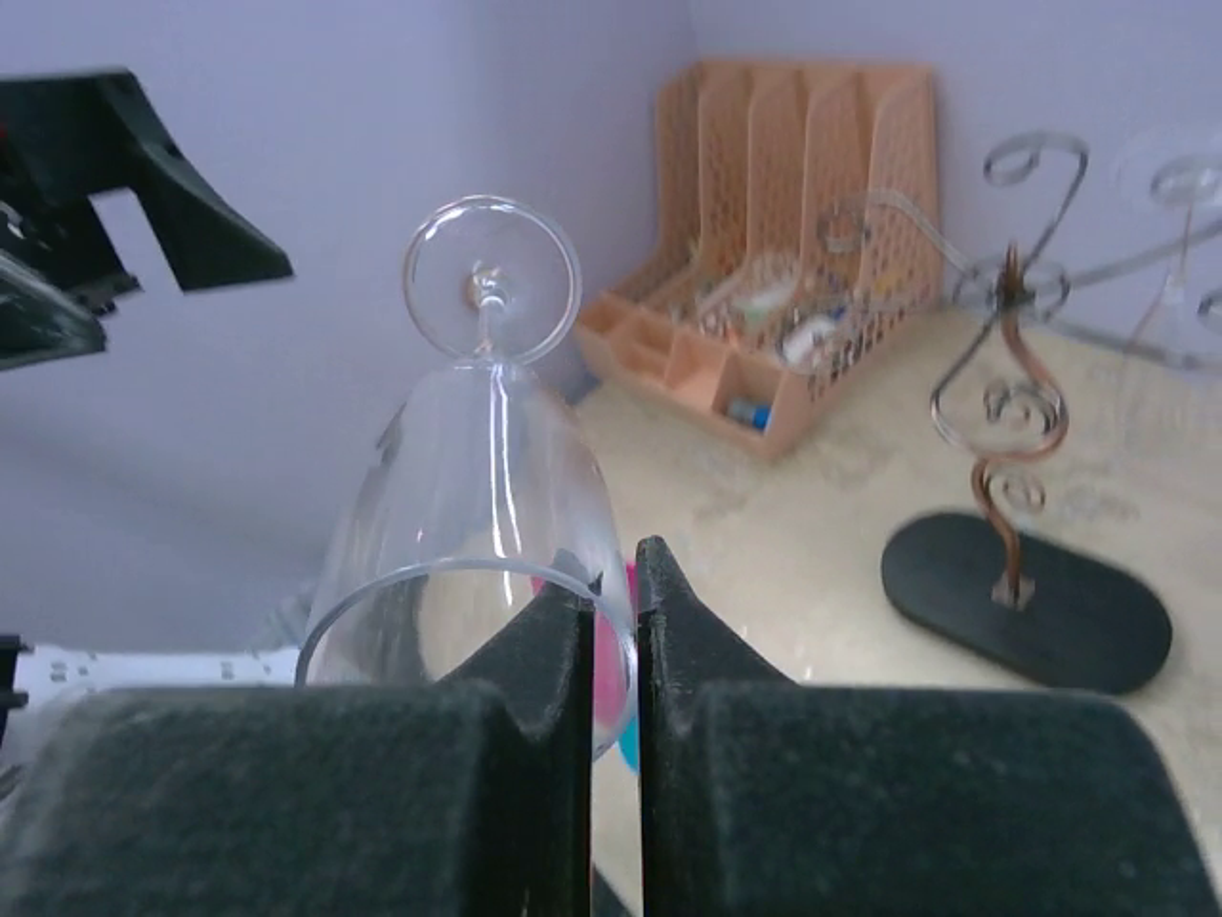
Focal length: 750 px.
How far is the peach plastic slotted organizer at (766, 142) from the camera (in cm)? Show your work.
Real span ~ 40.8 cm
Edge pixels: (712, 431), (844, 64)
Span in pixels = sqrt((844 - 712)**2 + (431 - 64)**2) = 390 px
Distance = focal length * real span / span in pixels = 750 * 40.8 / 390 = 78.5 cm
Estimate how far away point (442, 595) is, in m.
0.148
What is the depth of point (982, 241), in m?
0.812
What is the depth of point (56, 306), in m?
0.259
